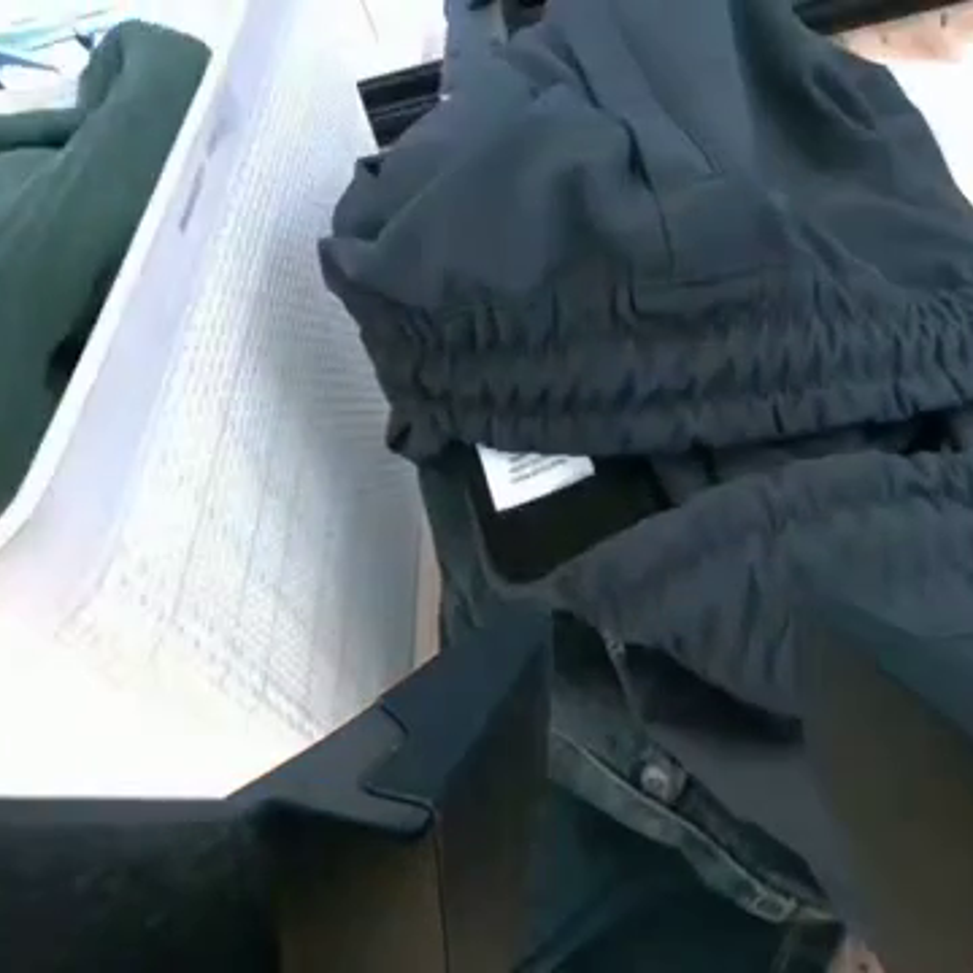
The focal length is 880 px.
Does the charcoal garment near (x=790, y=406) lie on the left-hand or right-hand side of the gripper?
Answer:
right
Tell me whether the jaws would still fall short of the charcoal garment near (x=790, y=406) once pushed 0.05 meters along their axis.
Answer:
yes
